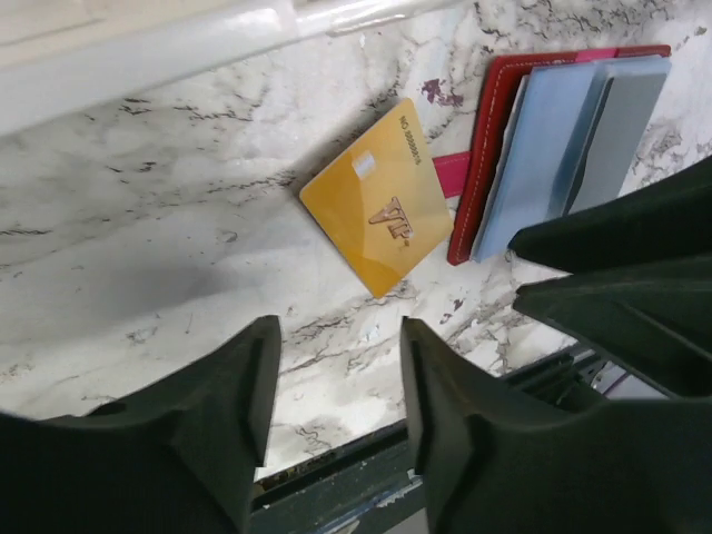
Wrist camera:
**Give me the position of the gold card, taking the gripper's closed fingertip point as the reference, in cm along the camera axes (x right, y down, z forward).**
1.3, -4.7, 2.5

